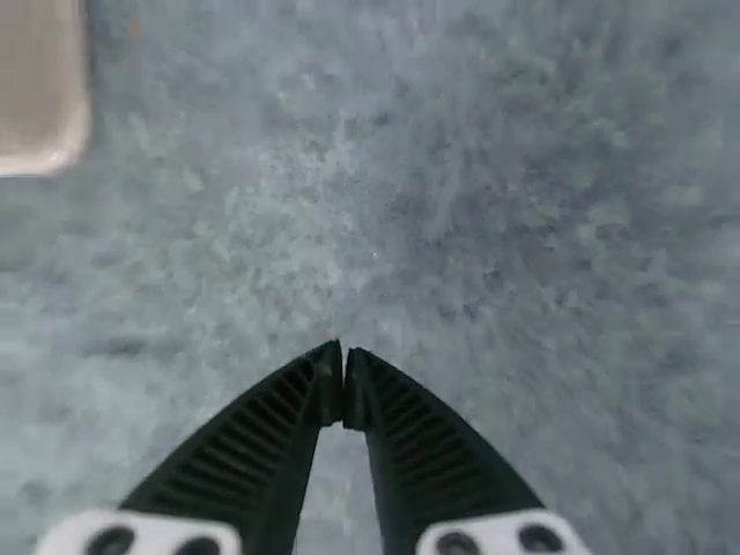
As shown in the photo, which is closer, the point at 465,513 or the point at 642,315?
the point at 465,513

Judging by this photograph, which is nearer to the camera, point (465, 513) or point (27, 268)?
point (465, 513)

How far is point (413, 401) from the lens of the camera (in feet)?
0.366

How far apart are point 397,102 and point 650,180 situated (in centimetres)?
8.2

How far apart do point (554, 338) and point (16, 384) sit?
0.185 m

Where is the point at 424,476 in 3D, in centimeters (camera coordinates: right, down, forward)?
(0.7, 3.4, 9.1)

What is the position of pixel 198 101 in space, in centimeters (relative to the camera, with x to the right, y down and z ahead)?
(-6.1, -5.9, 17.3)

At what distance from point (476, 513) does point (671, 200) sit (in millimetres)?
123

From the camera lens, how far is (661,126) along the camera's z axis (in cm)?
15.9

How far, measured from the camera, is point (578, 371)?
0.542 ft

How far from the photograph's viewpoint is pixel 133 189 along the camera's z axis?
0.579ft

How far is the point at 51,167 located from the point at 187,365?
0.082 meters

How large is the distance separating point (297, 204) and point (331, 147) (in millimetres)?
21

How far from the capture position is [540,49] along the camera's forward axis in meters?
0.161

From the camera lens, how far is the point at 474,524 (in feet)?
0.251

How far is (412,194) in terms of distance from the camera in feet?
0.549

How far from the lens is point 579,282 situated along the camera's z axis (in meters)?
0.164

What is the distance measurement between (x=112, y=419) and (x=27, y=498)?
0.046 meters

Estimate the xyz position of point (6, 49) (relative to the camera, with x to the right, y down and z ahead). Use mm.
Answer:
(-105, -64, 144)

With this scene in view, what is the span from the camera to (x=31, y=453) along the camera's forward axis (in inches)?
7.26

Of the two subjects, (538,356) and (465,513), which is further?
(538,356)
